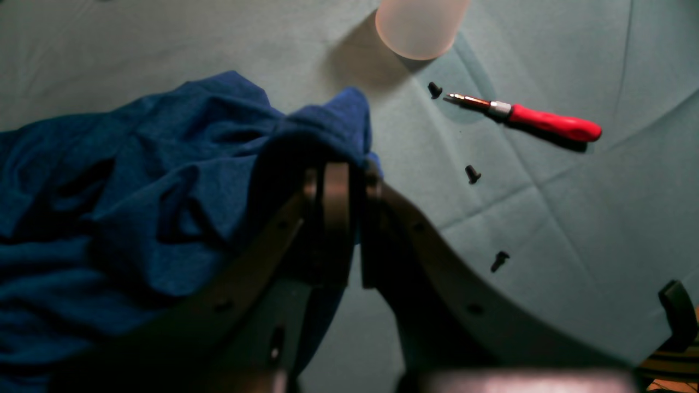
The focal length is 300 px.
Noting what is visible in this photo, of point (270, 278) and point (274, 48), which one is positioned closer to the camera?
point (270, 278)

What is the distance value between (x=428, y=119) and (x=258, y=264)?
245 millimetres

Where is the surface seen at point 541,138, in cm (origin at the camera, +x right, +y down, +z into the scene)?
(18.4, -5.6, 28.6)

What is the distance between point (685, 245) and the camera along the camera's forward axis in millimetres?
273

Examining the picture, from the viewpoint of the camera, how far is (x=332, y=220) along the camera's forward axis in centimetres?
9.3

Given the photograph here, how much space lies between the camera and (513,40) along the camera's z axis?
317 mm

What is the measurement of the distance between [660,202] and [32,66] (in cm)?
57.9

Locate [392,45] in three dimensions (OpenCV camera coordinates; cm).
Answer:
(4.1, -14.6, 28.8)

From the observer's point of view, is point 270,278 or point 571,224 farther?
point 571,224

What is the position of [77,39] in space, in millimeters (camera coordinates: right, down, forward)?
(-240, -139, 259)

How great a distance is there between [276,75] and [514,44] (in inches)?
9.85

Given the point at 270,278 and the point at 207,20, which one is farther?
the point at 207,20

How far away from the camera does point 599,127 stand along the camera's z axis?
0.912 feet

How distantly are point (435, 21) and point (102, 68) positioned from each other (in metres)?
0.286

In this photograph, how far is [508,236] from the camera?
0.828 feet

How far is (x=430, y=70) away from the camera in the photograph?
29.3cm

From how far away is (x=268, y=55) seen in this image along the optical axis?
10.92 inches

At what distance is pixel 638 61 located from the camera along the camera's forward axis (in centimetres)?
33.1

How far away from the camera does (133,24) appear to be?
0.886ft

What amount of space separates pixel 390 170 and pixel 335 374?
16.0 centimetres
